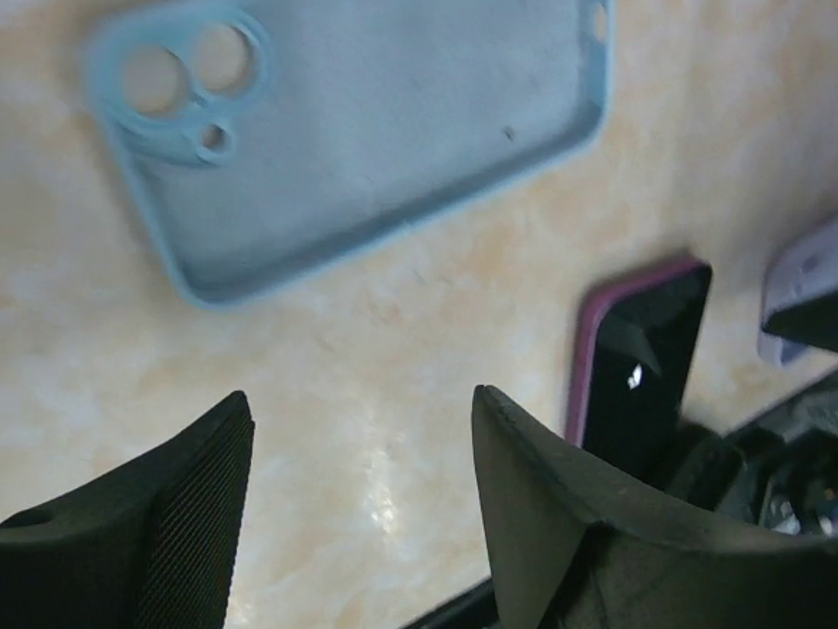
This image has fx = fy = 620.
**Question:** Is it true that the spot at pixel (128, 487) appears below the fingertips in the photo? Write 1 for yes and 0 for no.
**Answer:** 1

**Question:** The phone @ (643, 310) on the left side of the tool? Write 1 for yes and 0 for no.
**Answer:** 0

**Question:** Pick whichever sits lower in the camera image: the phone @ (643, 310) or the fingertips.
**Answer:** the fingertips

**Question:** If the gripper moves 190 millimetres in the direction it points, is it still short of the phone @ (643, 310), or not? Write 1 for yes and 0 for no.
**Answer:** 0

